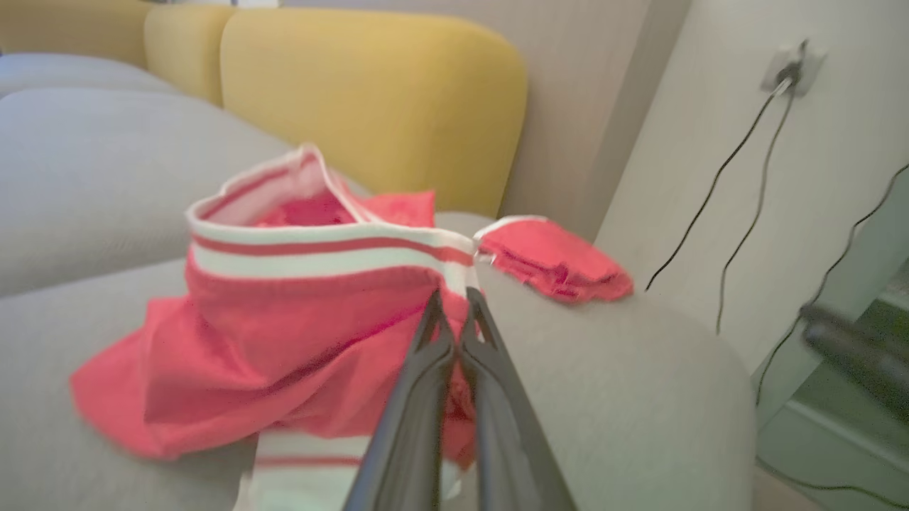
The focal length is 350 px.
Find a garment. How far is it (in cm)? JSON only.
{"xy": [535, 250], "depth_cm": 41.3}
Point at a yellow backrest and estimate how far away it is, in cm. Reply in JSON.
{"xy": [395, 87], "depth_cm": 66.3}
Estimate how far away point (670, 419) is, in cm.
28.1
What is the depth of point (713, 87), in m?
0.767
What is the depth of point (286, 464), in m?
0.155
